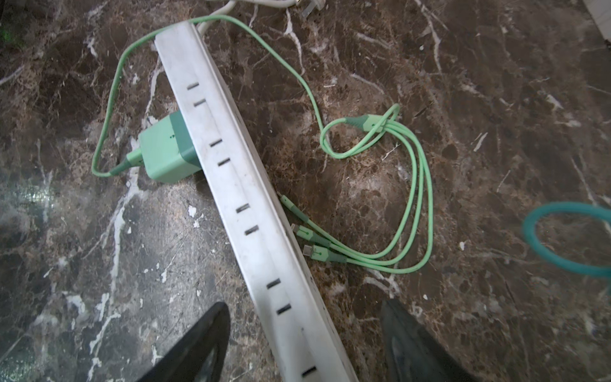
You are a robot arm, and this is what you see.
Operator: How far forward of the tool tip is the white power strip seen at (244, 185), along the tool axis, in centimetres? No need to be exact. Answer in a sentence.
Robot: The approach depth from the fingertips to the white power strip seen at (244, 185) is about 5cm.
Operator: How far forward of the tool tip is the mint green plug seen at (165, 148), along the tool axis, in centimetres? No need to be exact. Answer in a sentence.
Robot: The approach depth from the fingertips to the mint green plug seen at (165, 148) is about 9cm.
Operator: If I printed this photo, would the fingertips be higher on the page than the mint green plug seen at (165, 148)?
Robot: No.
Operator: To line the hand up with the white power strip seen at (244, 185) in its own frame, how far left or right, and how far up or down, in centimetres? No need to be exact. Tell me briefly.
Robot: The gripper should go 4cm to the left and 4cm up.
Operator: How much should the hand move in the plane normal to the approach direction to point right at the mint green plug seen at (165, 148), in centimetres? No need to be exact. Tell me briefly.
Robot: Shift 11cm to the left and 4cm up.
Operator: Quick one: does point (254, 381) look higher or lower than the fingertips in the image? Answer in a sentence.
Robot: Point (254, 381) is lower in the image.
